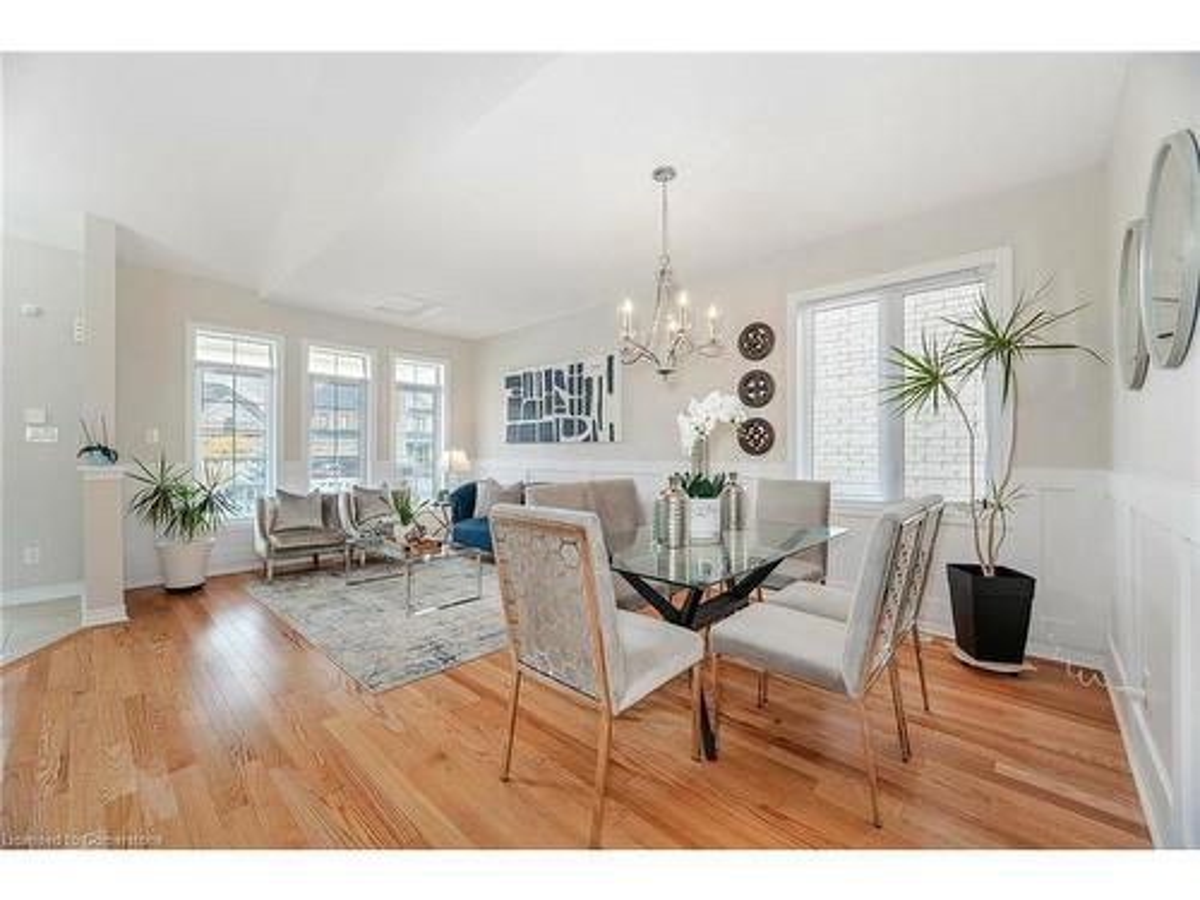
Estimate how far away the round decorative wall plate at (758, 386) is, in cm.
363.9
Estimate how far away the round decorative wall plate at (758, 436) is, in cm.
364.1
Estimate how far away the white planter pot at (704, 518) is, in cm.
218.0
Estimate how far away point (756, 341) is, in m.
3.661
